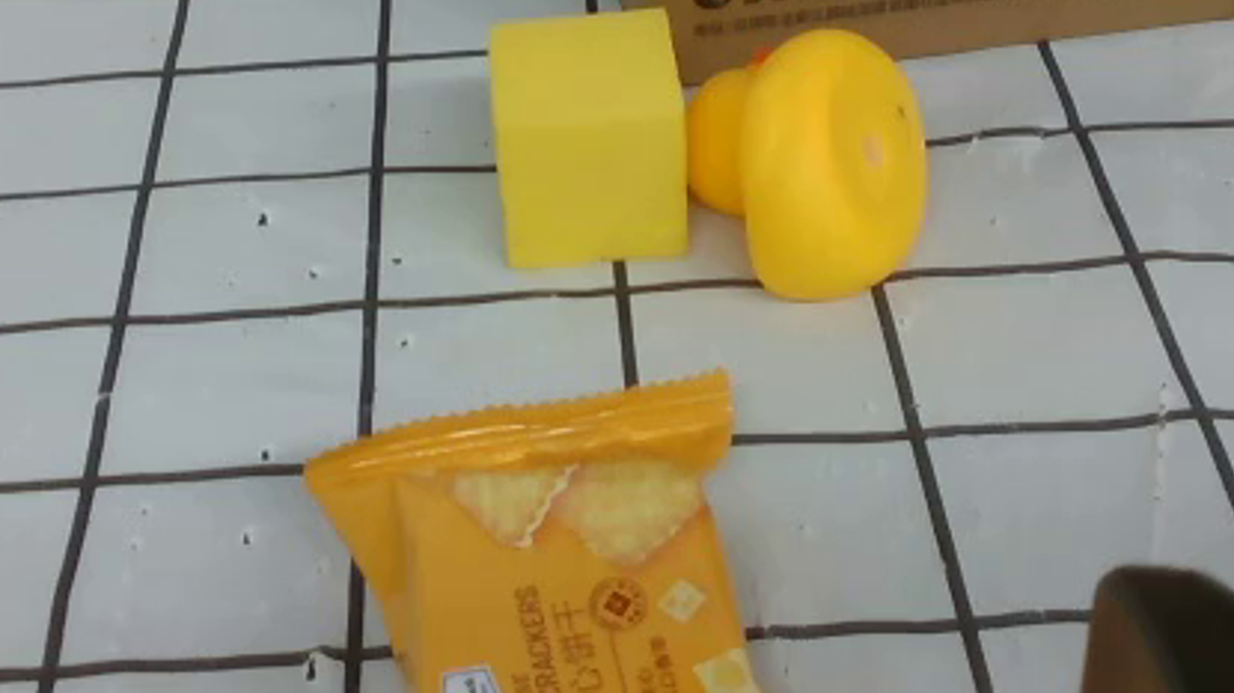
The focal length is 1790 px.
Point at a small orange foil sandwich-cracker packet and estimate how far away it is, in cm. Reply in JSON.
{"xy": [602, 652], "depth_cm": 25.0}
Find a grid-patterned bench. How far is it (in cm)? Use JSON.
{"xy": [25, 251], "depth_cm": 36.1}
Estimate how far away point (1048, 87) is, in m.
0.38
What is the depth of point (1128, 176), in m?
0.36
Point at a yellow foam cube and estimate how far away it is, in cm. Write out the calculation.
Location: (587, 138)
Edge pixels: (579, 15), (602, 261)
Span in the image = √((602 - 579)² + (261 - 15)²) = 247 px
Actual span ≈ 4.8 cm
Depth = focal length × actual span / span in the image = 1790 × 4.8 / 247 = 34.8 cm
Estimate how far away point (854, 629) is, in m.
0.28
